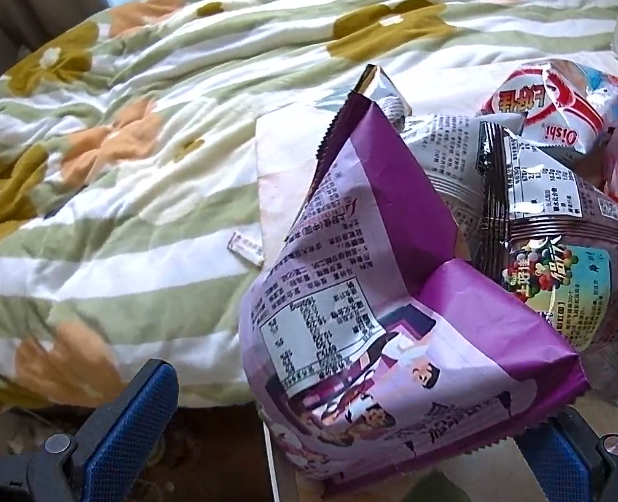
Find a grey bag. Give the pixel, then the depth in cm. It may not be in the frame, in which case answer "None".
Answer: 555,225, 13.3 centimetres
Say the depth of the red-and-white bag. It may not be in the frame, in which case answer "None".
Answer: 17.6 centimetres
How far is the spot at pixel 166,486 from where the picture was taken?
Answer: 74.4 centimetres
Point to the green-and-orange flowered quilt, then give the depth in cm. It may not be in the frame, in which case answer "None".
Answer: 106,176, 64.0 centimetres
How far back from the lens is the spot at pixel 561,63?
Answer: 19.9 centimetres
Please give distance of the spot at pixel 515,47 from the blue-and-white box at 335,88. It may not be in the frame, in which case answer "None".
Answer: None
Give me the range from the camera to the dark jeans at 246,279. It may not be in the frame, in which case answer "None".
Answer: None
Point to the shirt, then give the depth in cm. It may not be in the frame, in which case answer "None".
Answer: None
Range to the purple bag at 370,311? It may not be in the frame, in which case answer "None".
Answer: 11.7 centimetres
